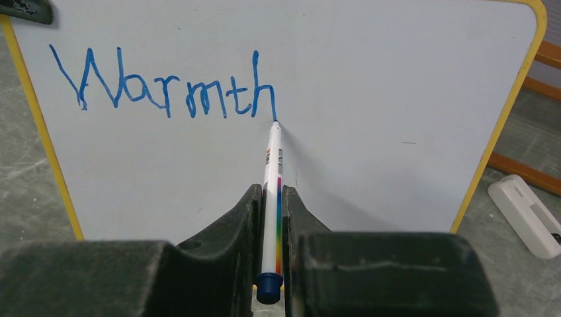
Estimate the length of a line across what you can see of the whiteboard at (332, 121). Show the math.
Actual size: about 34.3 cm
Edges: (38, 121), (503, 121)
Apparent size = 503 - 38 = 465 px
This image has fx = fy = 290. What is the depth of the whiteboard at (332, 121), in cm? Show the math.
Depth = focal length * actual size / apparent size = 290 * 34.3 / 465 = 21.4 cm
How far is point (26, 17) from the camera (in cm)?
17.1
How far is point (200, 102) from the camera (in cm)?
20.3
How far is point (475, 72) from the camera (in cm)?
19.7
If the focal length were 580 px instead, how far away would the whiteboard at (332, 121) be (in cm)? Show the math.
Depth = focal length * actual size / apparent size = 580 * 34.3 / 465 = 42.8 cm
